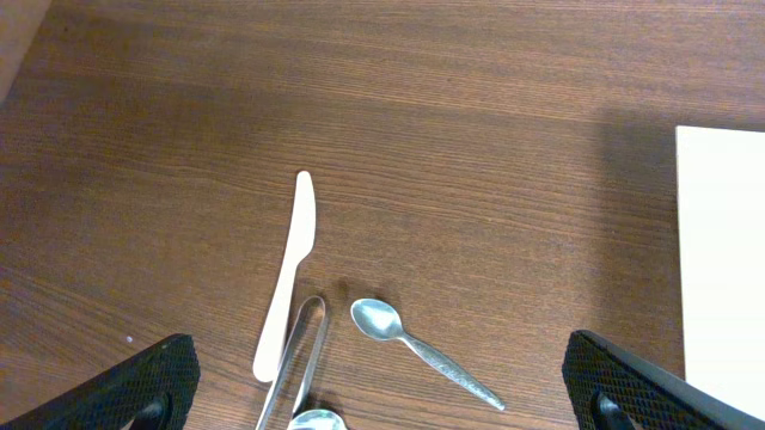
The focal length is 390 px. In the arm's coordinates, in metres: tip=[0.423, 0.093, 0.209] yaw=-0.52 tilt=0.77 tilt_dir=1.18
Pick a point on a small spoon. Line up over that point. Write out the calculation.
Small spoon: at (375, 317)
Where the gripper would land: (417, 342)
Gap right in the picture ≈ -0.032 m
Gap up in the picture ≈ 0.018 m
Picture right, in the arm's axes = (cos(yaw), sin(yaw)) = (cos(-0.52), sin(-0.52)) = (0.868, -0.497)
Picture up, in the arm's axes = (-sin(yaw), cos(yaw)) = (0.497, 0.868)
Move = gap right × picture right + gap up × picture up = -0.032 × (0.868, -0.497) + 0.018 × (0.497, 0.868) = (-0.019, 0.032) m
New position = tip + move = (0.423, 0.093) + (-0.019, 0.032) = (0.404, 0.125) m
Distance to move = √((-0.019)² + 0.032²) = 0.037 m
Lined up before the move (within 0.02 m)? 0.037 ≥ 0.02, so no
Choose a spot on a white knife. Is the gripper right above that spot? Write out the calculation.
White knife: at (299, 249)
Where the gripper would land: (417, 342)
Gap right in the picture ≈ -0.100 m
Gap up in the picture ≈ 0.076 m
Picture right, in the arm's axes = (cos(yaw), sin(yaw)) = (cos(-0.52), sin(-0.52)) = (0.868, -0.497)
Picture up, in the arm's axes = (-sin(yaw), cos(yaw)) = (0.497, 0.868)
Move = gap right × picture right + gap up × picture up = -0.100 × (0.868, -0.497) + 0.076 × (0.497, 0.868) = (-0.049, 0.116) m
New position = tip + move = (0.423, 0.093) + (-0.049, 0.116) = (0.374, 0.209) m
Distance to move = √((-0.049)² + 0.116²) = 0.126 m
Lined up (within 0.02 m)? 0.126 ≥ 0.02, so no
